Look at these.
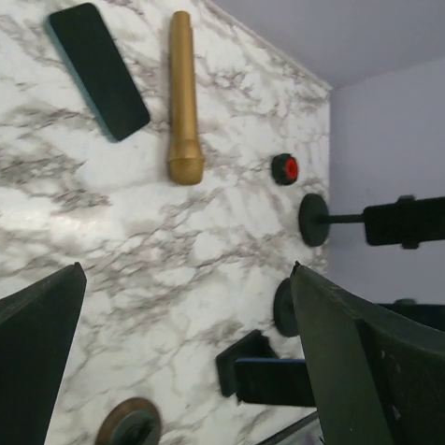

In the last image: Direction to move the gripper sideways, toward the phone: left.
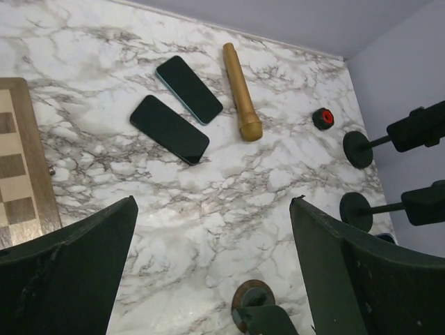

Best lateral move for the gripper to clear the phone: right.
